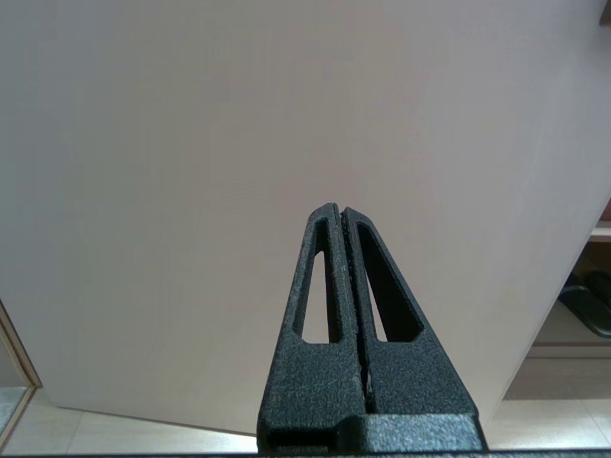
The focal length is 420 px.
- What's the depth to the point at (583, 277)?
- Estimated at 50.8 in.
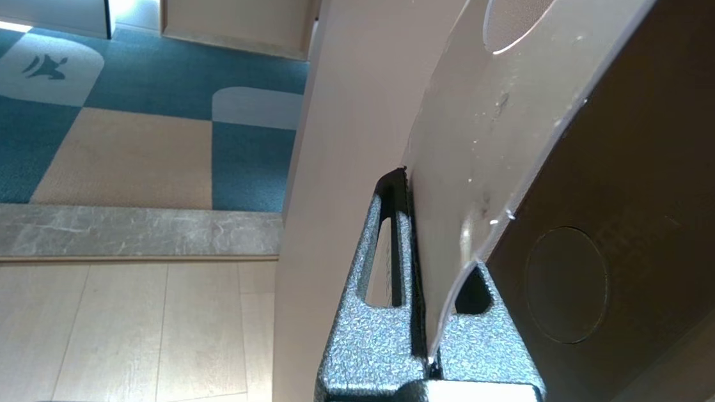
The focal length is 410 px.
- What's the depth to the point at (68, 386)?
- Estimated at 36.0 in.
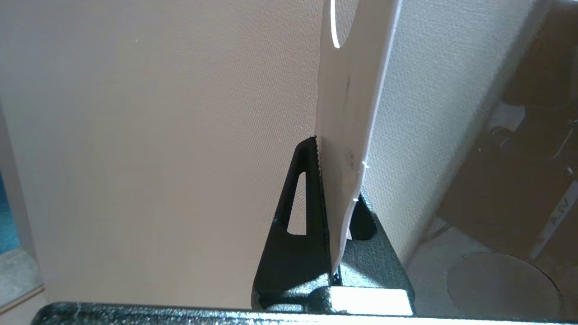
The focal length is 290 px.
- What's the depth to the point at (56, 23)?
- Estimated at 13.1 in.
